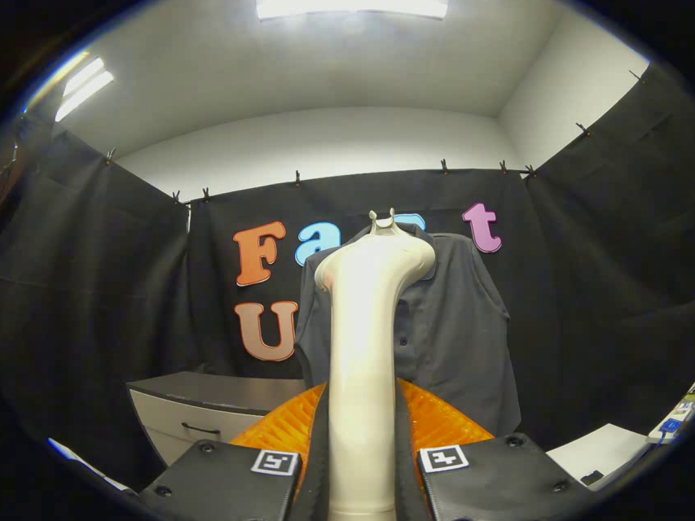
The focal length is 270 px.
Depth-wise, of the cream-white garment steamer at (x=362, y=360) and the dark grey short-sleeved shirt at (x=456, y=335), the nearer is the cream-white garment steamer.
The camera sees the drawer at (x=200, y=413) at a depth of 461 mm.
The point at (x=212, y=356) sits 1138 mm from the camera.
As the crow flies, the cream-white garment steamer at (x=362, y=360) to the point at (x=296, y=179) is 1432 mm.
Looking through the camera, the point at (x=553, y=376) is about 884 mm away.
